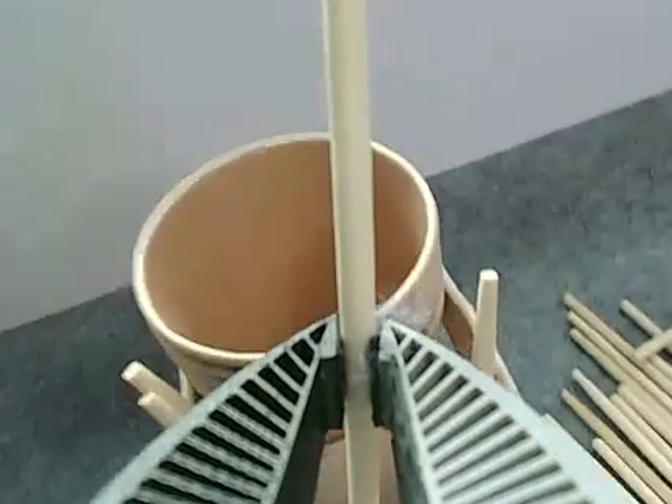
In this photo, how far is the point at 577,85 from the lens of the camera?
0.458 meters

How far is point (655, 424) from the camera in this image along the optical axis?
311 millimetres

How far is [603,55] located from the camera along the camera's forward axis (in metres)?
0.449

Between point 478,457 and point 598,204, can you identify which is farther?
point 598,204

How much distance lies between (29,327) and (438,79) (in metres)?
0.302

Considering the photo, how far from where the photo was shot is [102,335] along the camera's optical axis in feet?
1.467

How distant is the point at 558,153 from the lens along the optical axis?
0.462 m

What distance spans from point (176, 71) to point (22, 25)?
0.076m

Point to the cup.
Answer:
(252,247)

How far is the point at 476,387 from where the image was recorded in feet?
0.344

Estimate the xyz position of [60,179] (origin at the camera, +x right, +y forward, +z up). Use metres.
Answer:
(-0.156, 0.417, 0.041)

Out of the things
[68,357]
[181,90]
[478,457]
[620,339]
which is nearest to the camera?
[478,457]

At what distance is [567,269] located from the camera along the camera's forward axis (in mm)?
391

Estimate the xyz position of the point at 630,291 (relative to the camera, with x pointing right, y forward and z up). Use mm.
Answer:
(157, 370, -21)

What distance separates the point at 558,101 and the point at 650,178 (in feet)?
0.266

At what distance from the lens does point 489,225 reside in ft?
1.416

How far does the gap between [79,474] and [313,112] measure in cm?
23.3

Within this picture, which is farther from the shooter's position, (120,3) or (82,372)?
(82,372)
